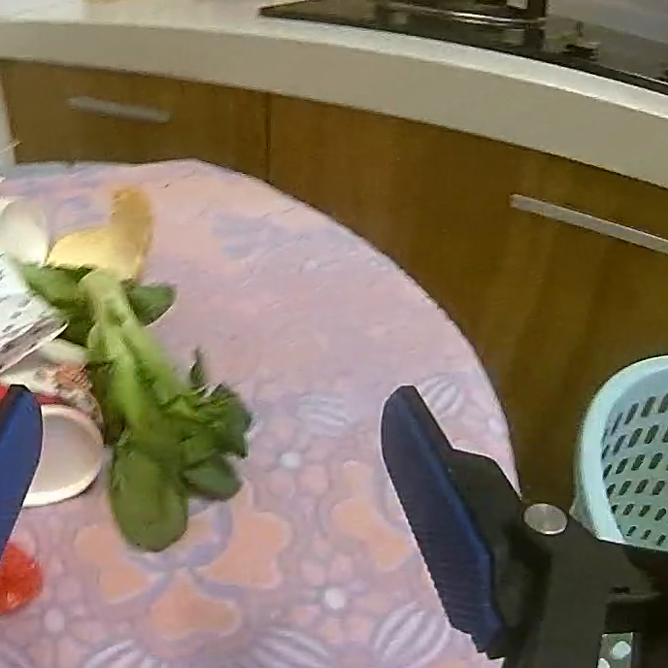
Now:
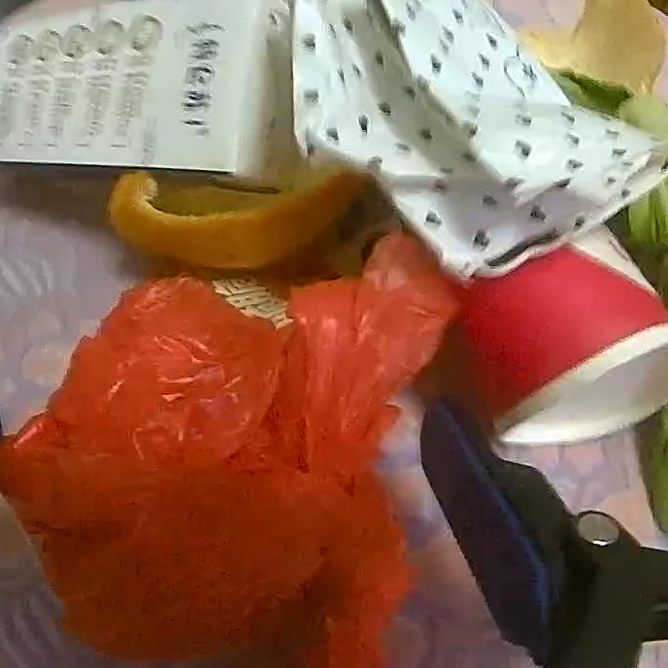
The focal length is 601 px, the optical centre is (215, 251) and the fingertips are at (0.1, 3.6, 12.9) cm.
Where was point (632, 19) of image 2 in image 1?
[136, 208]
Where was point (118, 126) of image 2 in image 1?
out of view
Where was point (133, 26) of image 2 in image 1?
out of view
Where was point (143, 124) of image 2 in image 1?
out of view
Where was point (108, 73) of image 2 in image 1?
out of view
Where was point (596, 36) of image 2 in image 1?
[121, 224]
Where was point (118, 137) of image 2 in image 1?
out of view
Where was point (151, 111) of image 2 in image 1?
out of view
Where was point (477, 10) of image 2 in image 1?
out of view
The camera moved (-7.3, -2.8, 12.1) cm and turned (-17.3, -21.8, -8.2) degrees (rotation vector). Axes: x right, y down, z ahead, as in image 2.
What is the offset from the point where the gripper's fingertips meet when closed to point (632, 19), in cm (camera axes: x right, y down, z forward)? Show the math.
Same point in image 1: (136, 208)
Lens distortion: too large to triangulate
Estimated depth ≈ 18.0 cm
Right of the camera ≈ 16.4 cm
Down from the camera ≈ -9.1 cm
Offset = (right, down, depth) - fingertips = (16.4, -9.1, 18.0) - (0.1, 3.6, 12.9) = (16.3, -12.7, 5.1) cm
Between the fingers? no
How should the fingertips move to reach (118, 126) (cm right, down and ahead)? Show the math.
Same point in image 1: out of view, so can't triangulate
Estimated depth ≈ 16.9 cm
Right of the camera = (x - centre x) × depth / focal length = (118 - 215) × 16.9 / 601 = -2.7 cm
Down from the camera = (y - centre y) × depth / focal length = (126 - 251) × 16.9 / 601 = -3.5 cm
Offset = (right, down, depth) - fingertips = (-2.7, -3.5, 16.9) - (0.1, 3.6, 12.9) = (-2.8, -7.1, 4.0) cm
Between the fingers? no
